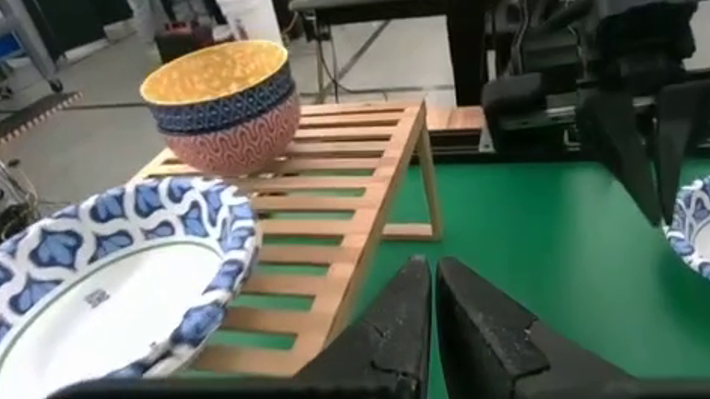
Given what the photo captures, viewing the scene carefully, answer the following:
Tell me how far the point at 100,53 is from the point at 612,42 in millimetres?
6119

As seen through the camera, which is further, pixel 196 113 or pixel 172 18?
pixel 172 18

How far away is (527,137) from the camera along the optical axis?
32.0 cm

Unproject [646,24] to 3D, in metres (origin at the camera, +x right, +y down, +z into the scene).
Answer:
(0.157, -0.094, 0.249)

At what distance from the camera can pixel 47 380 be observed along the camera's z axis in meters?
0.267

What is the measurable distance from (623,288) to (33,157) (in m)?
3.786

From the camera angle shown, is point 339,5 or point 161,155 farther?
point 339,5

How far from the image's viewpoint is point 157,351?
210mm

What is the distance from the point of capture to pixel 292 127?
414mm

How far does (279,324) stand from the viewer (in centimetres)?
27.6

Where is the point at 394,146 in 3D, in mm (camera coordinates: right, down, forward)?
(35, -45, 417)

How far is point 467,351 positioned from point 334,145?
0.371 m

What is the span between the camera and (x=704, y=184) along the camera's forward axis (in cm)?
48.1

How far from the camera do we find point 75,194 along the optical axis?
2772mm

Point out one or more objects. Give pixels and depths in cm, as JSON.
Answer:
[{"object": "mustard-yellow small bowl", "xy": [221, 101], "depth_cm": 36.1}]

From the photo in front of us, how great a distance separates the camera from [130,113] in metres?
3.694

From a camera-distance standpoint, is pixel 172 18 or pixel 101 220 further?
pixel 172 18

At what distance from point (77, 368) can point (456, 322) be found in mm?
261
